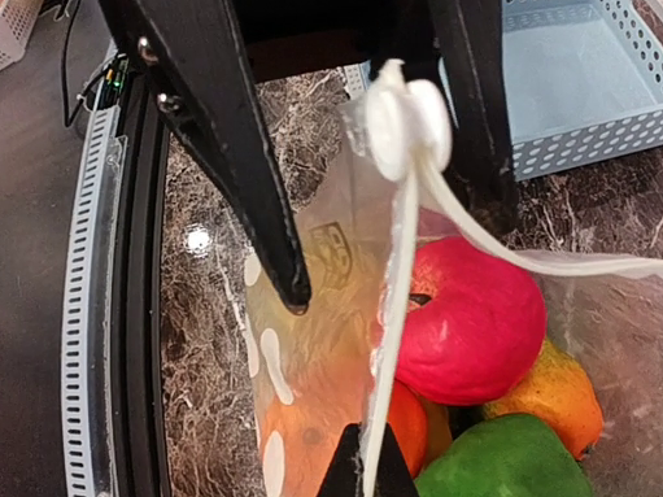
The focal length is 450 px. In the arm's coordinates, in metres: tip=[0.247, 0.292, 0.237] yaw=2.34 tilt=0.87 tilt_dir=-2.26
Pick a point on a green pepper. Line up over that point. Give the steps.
Green pepper: at (498, 484)
Spot straight below the gripper: (413, 412)
Offset right in the picture: about 0.038 m
Offset up in the picture: about -0.024 m
Picture right, in the arm's axes = (cos(yaw), sin(yaw)) = (cos(2.34), sin(2.34)) = (-0.696, 0.718)
Picture up, in the arm's axes = (-sin(yaw), cos(yaw)) = (-0.718, -0.696)
Move = offset right * picture right + offset up * picture up = 0.038 * (-0.696, 0.718) + (-0.024) * (-0.718, -0.696) = (-0.009, 0.044) m
Target = tip + move = (0.247, 0.292) + (-0.009, 0.044) = (0.238, 0.336) m
Distance to move = sqrt((-0.009)^2 + 0.044^2) = 0.045 m
Lined up already (within 0.02 m)? 0.045 >= 0.02, so no
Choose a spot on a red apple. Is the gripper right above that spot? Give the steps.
Red apple: at (472, 315)
Spot straight below the gripper: (413, 412)
Offset right in the picture: about 0.030 m
Offset up in the picture: about 0.039 m
Picture right, in the arm's axes = (cos(yaw), sin(yaw)) = (cos(2.34), sin(2.34)) = (-0.696, 0.718)
Picture up, in the arm's axes = (-sin(yaw), cos(yaw)) = (-0.718, -0.696)
Move = offset right * picture right + offset up * picture up = 0.030 * (-0.696, 0.718) + 0.039 * (-0.718, -0.696) = (-0.049, -0.006) m
Target = tip + move = (0.247, 0.292) + (-0.049, -0.006) = (0.198, 0.286) m
Distance to move = sqrt((-0.049)^2 + (-0.006)^2) = 0.049 m
Lined up (within 0.02 m)? 0.049 >= 0.02, so no
